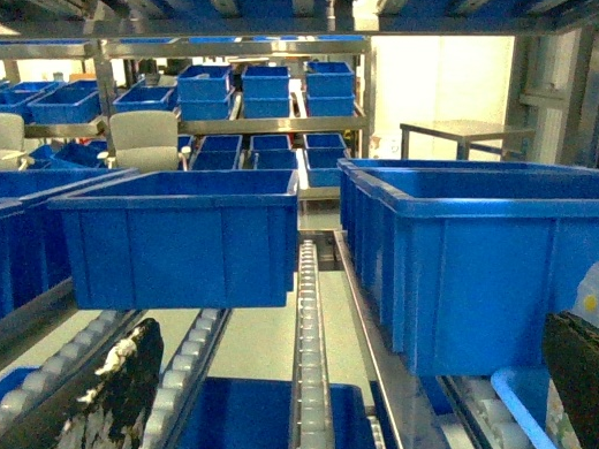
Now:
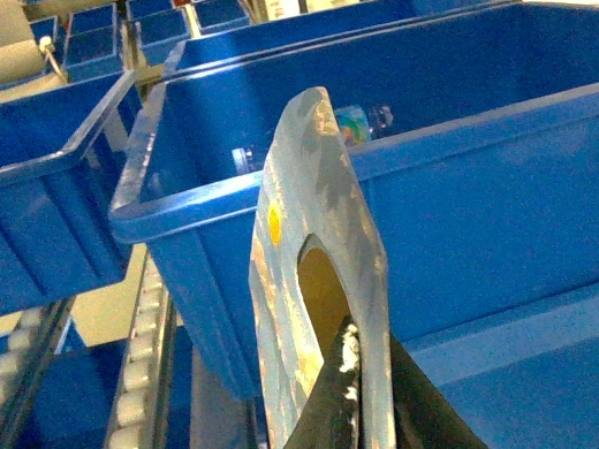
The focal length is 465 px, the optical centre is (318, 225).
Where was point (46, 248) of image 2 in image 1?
[244, 261]
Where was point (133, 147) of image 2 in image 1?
[375, 187]
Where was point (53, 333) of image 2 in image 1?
[221, 332]
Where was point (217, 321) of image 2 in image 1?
[432, 294]
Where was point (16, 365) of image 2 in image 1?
[204, 339]
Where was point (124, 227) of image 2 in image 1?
[412, 206]
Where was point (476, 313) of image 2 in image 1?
out of view
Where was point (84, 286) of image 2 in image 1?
[255, 301]
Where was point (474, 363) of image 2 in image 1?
out of view
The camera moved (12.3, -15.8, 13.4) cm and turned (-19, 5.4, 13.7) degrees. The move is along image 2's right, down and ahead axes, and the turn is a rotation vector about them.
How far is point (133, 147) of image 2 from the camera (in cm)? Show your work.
In image 1: (375, 187)
Lens distortion: small
Corrected for the turn = (375, 187) rotated by (19, -5.4, -13.7) degrees = (303, 15)
Shift in x = 303 − 133 = 170 px
Pixels from centre = 303 − 318 = -15 px
Depth = (focal length × move right − pixels from centre × move ahead) / shift = (465 × 12.3 − (-15) × 13.4) / 170 = (5719.5 − (-201)) / 170 = 5920.5 / 170 = 34.8 cm
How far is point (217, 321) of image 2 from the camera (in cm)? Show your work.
In image 1: (432, 294)
Lens distortion: small
Corrected for the turn = (432, 294) rotated by (19, -5.4, -13.7) degrees = (382, 116)
Shift in y = 116 − 321 = -205 px
Pixels from centre = 116 − 225 = -109 px
Depth = (focal length × move down − pixels from centre × move ahead) / shift = (465 × (-15.8) − (-109) × 13.4) / (-205) = (-7347 − (-1460.6)) / (-205) = -5886.4 / (-205) = 28.7 cm
